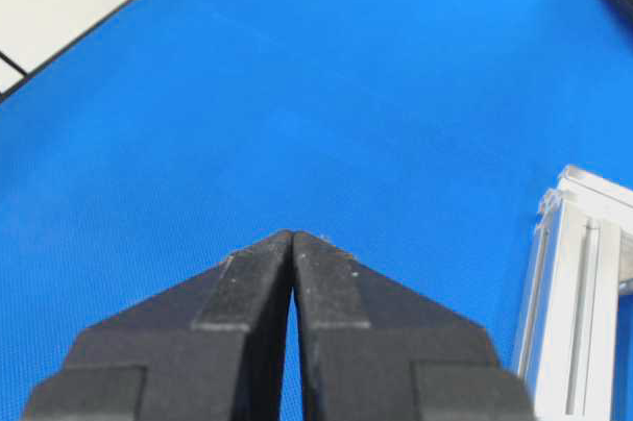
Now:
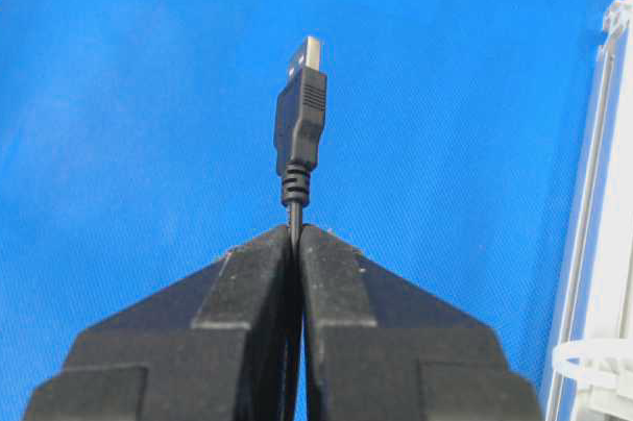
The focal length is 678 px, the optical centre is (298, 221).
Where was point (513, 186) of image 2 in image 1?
hidden
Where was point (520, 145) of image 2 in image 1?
[466, 290]
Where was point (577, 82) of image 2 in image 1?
[516, 250]
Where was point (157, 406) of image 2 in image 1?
on the gripper
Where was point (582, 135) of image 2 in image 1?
[520, 293]
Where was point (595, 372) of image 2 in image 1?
out of view
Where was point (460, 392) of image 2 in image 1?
on the gripper
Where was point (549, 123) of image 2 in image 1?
[491, 277]
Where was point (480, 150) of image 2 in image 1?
[430, 288]
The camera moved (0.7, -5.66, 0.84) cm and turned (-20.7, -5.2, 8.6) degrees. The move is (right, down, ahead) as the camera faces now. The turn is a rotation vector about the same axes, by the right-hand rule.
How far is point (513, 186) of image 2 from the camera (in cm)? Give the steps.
Same point in image 1: hidden, so can't triangulate
Depth ≈ 25.8 cm
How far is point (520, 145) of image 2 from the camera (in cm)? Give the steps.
Same point in image 1: (466, 290)
Lens distortion: small
With the camera's turn undone = (466, 290) rotated by (20.7, 5.2, -8.6) degrees = (531, 7)
Shift in y = 7 − 145 = -138 px
Pixels from centre = 7 − 221 = -214 px
Depth = (focal length × move down − pixels from centre × move ahead) / shift = (678 × (-5.66) − (-214) × 0.84) / (-138) = (-3837.48 − (-179.76)) / (-138) = -3657.72 / (-138) = 26.5 cm
